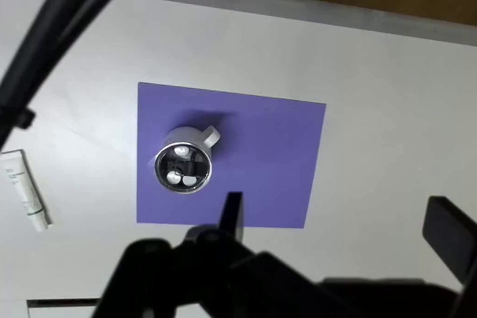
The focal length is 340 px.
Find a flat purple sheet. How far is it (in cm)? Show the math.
Location: (266, 161)
Opposite edges: (137, 152), (317, 159)
Apparent size = √((317 − 137)² + (159 − 152)²) = 180 px
True size ≈ 32.7 cm
Depth = focal length × true size ÷ apparent size = 340 × 32.7 ÷ 180 = 61.8 cm
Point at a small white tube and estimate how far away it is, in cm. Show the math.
Location: (24, 190)
Opposite edges: (10, 151), (41, 230)
Apparent size = √((41 − 10)² + (230 − 151)²) = 85 px
True size ≈ 14.4 cm
Depth = focal length × true size ÷ apparent size = 340 × 14.4 ÷ 85 = 57.6 cm
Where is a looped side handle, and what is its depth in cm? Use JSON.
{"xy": [211, 136], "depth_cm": 52.0}
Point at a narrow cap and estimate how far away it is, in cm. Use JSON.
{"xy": [40, 224], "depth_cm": 58.7}
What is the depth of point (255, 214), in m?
0.67
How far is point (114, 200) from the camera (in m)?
0.61
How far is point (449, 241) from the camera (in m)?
0.14
